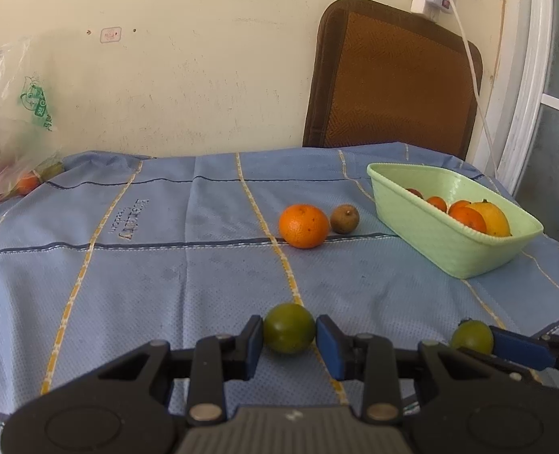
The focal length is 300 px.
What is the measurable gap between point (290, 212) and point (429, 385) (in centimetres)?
18.5

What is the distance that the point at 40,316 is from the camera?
5.62 inches

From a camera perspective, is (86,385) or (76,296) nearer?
(86,385)

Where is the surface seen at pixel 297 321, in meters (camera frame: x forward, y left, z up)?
(0.133, -0.008, -0.043)

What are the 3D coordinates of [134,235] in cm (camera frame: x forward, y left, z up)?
(23.8, 12.5, -0.5)

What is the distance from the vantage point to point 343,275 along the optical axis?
0.22m

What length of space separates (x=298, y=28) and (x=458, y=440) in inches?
19.49

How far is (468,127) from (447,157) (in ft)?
0.32

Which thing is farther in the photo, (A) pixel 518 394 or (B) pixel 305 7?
(B) pixel 305 7

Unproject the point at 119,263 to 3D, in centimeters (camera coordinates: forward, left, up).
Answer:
(20.2, 12.1, -2.5)

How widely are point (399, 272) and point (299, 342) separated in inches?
5.11

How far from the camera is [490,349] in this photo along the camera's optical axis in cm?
13.6

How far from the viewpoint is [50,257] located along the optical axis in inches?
7.67

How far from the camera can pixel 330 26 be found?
0.37 meters

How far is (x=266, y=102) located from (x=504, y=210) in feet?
1.23

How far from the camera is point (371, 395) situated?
61 millimetres

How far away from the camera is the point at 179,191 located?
33.3 cm

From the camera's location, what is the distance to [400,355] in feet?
0.29

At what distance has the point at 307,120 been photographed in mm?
461

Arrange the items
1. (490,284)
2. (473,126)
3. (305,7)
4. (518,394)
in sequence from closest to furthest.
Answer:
(518,394)
(490,284)
(305,7)
(473,126)

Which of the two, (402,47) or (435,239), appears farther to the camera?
(402,47)

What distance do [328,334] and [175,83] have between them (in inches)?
16.64

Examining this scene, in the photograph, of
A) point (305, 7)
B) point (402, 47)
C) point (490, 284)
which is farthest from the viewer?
point (402, 47)
